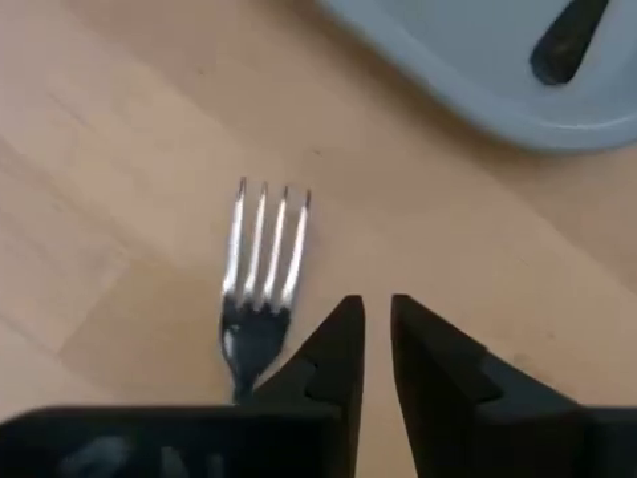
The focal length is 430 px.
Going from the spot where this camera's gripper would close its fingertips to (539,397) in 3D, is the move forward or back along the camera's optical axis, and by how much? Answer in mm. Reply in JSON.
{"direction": "back", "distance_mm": 51}

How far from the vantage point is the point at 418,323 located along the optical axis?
86 millimetres

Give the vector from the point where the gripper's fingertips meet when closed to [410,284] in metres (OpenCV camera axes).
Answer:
(0.014, -0.003, 0.032)

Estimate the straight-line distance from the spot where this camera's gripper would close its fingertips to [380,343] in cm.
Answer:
3.6

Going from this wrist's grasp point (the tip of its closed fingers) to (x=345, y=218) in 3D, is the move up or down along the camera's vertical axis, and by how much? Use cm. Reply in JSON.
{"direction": "up", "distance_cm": 2.5}

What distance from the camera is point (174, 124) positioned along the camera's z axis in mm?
138

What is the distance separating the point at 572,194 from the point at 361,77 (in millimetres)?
82

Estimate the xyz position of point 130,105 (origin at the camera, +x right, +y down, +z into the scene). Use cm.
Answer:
(-5.8, -4.2, 13.7)

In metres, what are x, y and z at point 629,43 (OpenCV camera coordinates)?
(0.108, -0.068, 0.142)

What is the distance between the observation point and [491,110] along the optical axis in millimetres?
138

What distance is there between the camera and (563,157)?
144mm

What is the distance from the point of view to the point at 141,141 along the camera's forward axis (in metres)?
0.137

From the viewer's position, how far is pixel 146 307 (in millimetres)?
138

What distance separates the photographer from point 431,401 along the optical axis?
7.6 cm

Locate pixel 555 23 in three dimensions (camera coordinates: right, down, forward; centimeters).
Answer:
(8.1, -7.4, 14.2)

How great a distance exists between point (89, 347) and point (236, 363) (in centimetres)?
4.6

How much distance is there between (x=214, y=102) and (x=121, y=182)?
3.8cm

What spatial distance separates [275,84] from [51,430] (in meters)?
0.122

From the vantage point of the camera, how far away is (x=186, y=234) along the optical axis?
13.8 centimetres

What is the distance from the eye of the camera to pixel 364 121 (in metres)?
0.139

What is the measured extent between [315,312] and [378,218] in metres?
0.037

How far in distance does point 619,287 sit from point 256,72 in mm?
142
